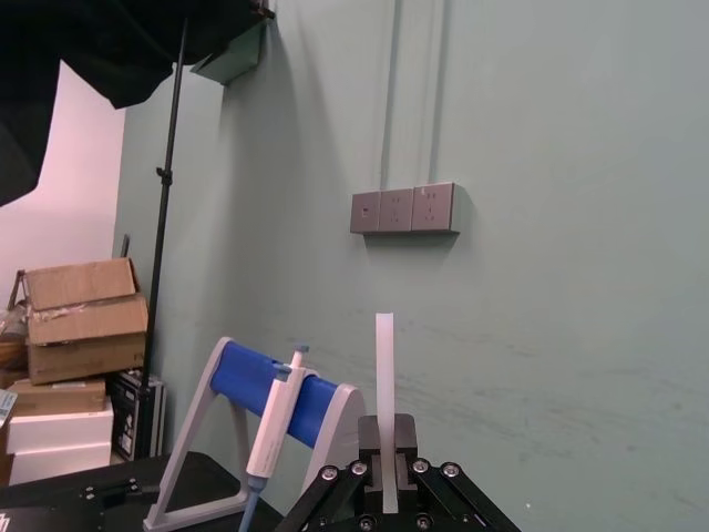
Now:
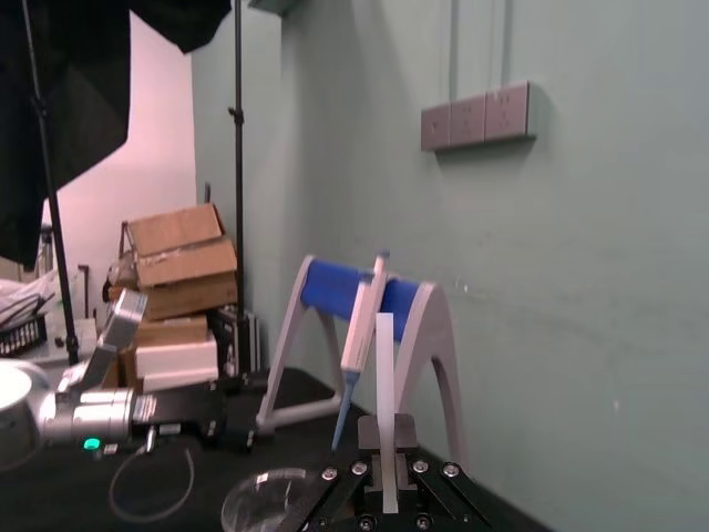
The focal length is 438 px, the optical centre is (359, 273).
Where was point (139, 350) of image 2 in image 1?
[14, 420]
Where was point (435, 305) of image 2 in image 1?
[353, 407]
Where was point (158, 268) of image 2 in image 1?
[55, 325]
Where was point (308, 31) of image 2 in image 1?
[249, 103]
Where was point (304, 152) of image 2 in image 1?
[233, 217]
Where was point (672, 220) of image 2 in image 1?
[577, 325]
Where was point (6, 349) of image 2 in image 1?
out of view
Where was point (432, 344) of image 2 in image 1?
[346, 450]
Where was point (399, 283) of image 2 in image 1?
[317, 380]
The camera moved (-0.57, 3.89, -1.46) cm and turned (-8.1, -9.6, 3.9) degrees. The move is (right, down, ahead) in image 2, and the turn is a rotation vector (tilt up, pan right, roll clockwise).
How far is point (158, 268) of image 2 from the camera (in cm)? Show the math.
Match in image 1: (55, 325)
Lens distortion: small
Corrected for the turn = (55, 325) rotated by (8.1, 9.6, -3.9) degrees = (157, 277)
Parallax in y = 277 - 268 = 9 px, too small to triangulate
Estimated depth ≈ 177.0 cm
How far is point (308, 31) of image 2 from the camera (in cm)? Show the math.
Match in image 1: (249, 103)
Lens distortion: small
Corrected for the turn = (249, 103) rotated by (8.1, 9.6, -3.9) degrees = (306, 40)
Parallax in y = 40 - 31 = 9 px, too small to triangulate
Estimated depth ≈ 135.9 cm
